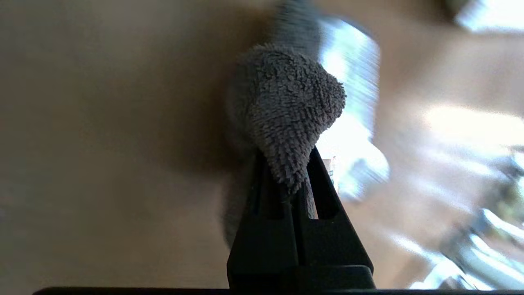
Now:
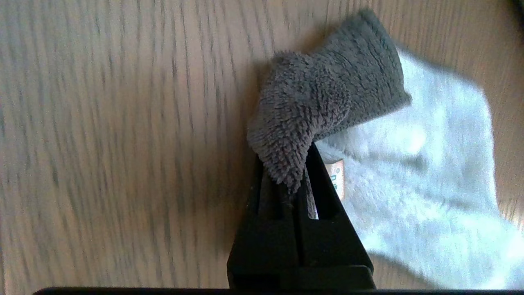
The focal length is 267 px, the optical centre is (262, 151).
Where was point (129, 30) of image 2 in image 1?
out of view
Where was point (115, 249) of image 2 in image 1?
out of view
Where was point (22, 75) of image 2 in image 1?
out of view
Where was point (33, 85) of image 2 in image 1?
out of view
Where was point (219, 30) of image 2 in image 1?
out of view
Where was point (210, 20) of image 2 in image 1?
out of view
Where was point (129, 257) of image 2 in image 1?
out of view
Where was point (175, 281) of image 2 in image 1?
out of view
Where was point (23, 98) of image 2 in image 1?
out of view
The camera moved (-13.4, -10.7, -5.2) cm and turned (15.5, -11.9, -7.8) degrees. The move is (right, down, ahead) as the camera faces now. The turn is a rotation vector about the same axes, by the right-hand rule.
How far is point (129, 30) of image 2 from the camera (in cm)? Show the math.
Match in image 1: out of view, so can't triangulate
Depth ≈ 10.5 cm
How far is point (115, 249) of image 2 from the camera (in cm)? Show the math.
Match in image 1: out of view, so can't triangulate
Depth ≈ 11.6 cm
